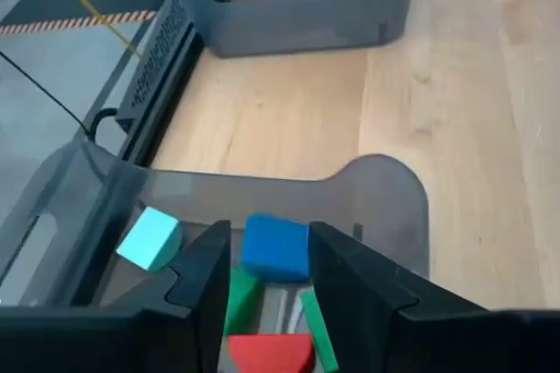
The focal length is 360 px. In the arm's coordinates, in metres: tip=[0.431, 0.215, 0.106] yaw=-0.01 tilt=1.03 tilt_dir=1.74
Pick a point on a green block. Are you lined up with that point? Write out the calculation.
Green block: pixel (245, 285)
Where the gripper would land if it went straight down: (309, 320)
Gap right in the image ≈ -0.032 m
Gap up in the image ≈ 0.022 m
Image right, in the arm's axes = (cos(yaw), sin(yaw)) = (cos(-0.01), sin(-0.01)) = (1.000, -0.010)
Image up, in the arm's axes = (-sin(yaw), cos(yaw)) = (0.010, 1.000)
Move = gap right × image right + gap up × image up = -0.032 × (1.000, -0.010) + 0.022 × (0.010, 1.000) = (-0.032, 0.022) m
New position = tip + move = (0.431, 0.215) + (-0.032, 0.022) = (0.399, 0.237) m
Length of the move = √((-0.032)² + 0.022²) = 0.039 m
Lined up (within 0.02 m)? 0.039 ≥ 0.02, so no
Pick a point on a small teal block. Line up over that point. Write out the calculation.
Small teal block: pixel (151, 245)
Where the gripper would land if it went straight down: (309, 320)
Gap right in the image ≈ -0.091 m
Gap up in the image ≈ 0.050 m
Image right, in the arm's axes = (cos(yaw), sin(yaw)) = (cos(-0.01), sin(-0.01)) = (1.000, -0.010)
Image up, in the arm's axes = (-sin(yaw), cos(yaw)) = (0.010, 1.000)
Move = gap right × image right + gap up × image up = -0.091 × (1.000, -0.010) + 0.050 × (0.010, 1.000) = (-0.090, 0.051) m
New position = tip + move = (0.431, 0.215) + (-0.090, 0.051) = (0.341, 0.266) m
Length of the move = √((-0.090)² + 0.051²) = 0.103 m
Lined up to begin with (within 0.02 m)? 0.103 ≥ 0.02, so no
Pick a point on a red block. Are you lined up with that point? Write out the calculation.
Red block: pixel (264, 352)
Where the gripper would land if it went straight down: (309, 320)
Gap right in the image ≈ -0.021 m
Gap up in the image ≈ -0.016 m
Image right, in the arm's axes = (cos(yaw), sin(yaw)) = (cos(-0.01), sin(-0.01)) = (1.000, -0.010)
Image up, in the arm's axes = (-sin(yaw), cos(yaw)) = (0.010, 1.000)
Move = gap right × image right + gap up × image up = -0.021 × (1.000, -0.010) + (-0.016) × (0.010, 1.000) = (-0.021, -0.016) m
New position = tip + move = (0.431, 0.215) + (-0.021, -0.016) = (0.410, 0.199) m
Length of the move = √((-0.021)² + (-0.016)²) = 0.026 m
Lined up (within 0.02 m)? 0.026 ≥ 0.02, so no
